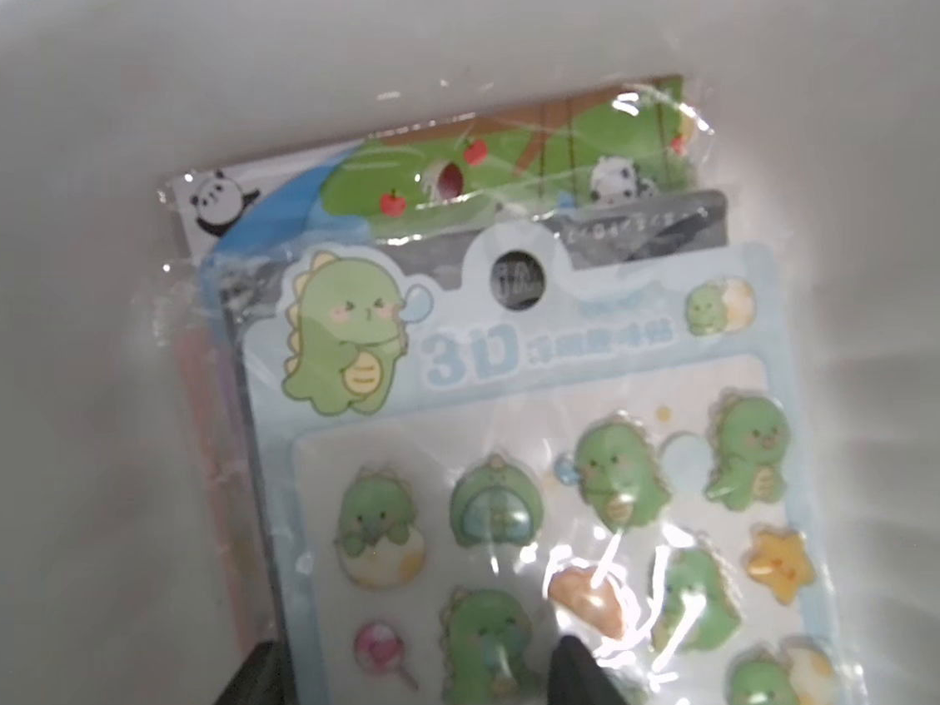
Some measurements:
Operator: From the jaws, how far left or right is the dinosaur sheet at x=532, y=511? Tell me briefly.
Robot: 18 mm right, approximately.
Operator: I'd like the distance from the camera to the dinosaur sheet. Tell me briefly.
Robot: The dinosaur sheet sits about 83 mm away.
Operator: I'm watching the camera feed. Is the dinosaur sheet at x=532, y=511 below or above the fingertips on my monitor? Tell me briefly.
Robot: The dinosaur sheet at x=532, y=511 appears above the fingertips in the photo.
